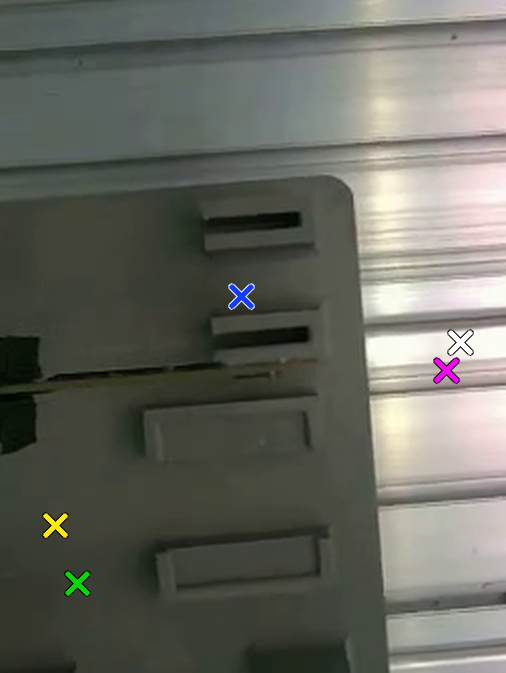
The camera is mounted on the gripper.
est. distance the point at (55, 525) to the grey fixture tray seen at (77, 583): 0.021 m.
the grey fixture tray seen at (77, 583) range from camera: 0.276 m.
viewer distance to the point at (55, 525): 0.275 m.
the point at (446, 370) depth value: 0.278 m.
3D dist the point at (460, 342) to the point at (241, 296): 0.079 m.
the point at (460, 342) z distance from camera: 0.277 m.
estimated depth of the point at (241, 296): 0.270 m.
